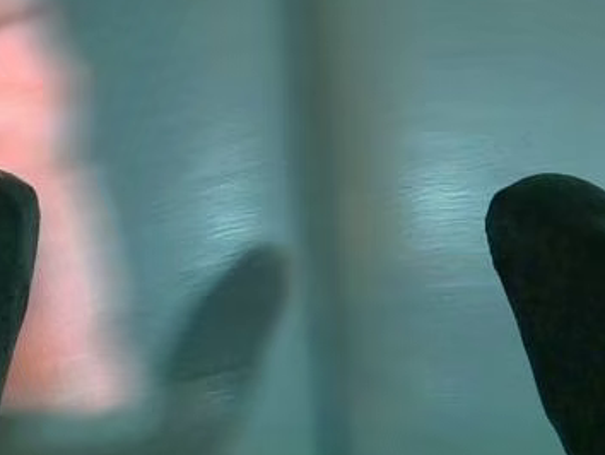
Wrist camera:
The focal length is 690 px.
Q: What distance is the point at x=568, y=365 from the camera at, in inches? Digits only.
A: 3.6
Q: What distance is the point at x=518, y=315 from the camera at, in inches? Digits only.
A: 4.1
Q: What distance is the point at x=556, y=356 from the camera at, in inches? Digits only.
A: 3.7
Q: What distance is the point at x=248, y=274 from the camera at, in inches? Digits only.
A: 7.8
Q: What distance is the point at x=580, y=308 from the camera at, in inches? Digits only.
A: 3.5
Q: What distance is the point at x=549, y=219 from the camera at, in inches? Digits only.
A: 3.7
